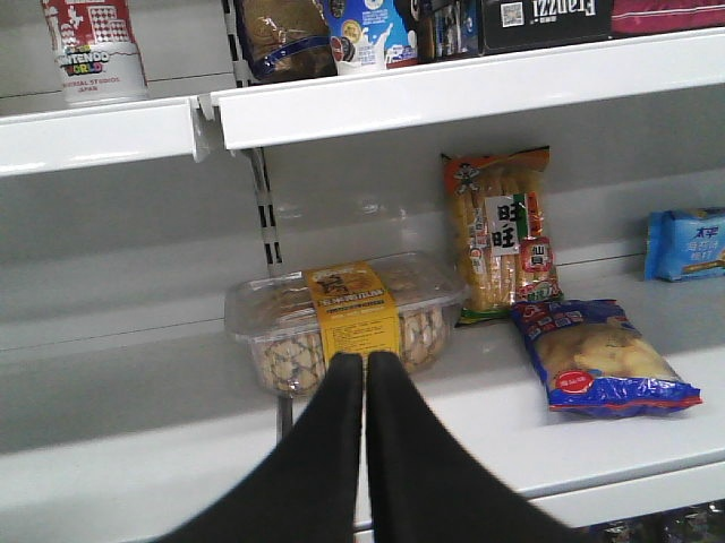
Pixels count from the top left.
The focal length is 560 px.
The blue snack bag at 600,356: nearer than 32 cm to the end effector's fingertips?
1) No
2) Yes
1) No
